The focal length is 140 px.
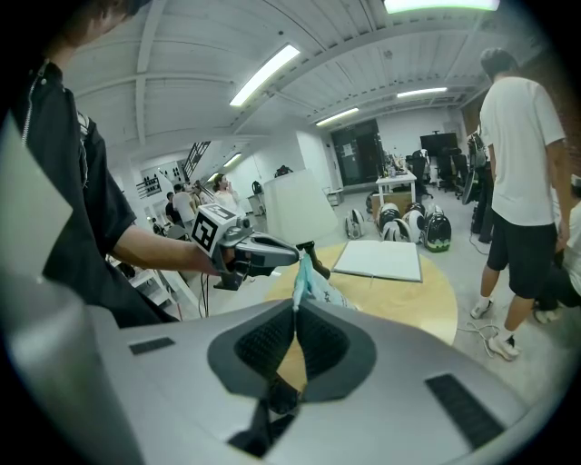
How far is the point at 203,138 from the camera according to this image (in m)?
2.417

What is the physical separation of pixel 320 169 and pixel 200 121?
3468 millimetres

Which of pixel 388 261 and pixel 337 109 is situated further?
pixel 337 109

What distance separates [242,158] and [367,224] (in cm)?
496.6

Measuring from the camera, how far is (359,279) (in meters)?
0.420

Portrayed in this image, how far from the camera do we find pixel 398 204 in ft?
6.369

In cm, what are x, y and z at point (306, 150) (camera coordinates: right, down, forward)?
(31.1, -233.9, 363.5)

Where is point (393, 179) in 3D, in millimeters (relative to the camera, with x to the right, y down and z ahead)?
(1565, -824, 1844)

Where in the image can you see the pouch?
[307, 278]

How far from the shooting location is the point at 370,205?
280.6cm

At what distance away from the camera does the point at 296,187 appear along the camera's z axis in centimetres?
32.5

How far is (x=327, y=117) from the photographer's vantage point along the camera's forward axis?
3.309 m

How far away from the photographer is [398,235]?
51.26 inches

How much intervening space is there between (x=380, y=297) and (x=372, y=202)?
2326mm

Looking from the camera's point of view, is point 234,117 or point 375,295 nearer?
point 375,295

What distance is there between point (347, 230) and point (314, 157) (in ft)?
9.552

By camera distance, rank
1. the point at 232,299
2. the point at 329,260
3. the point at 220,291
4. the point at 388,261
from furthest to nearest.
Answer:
1. the point at 220,291
2. the point at 232,299
3. the point at 329,260
4. the point at 388,261

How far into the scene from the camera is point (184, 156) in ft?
18.391
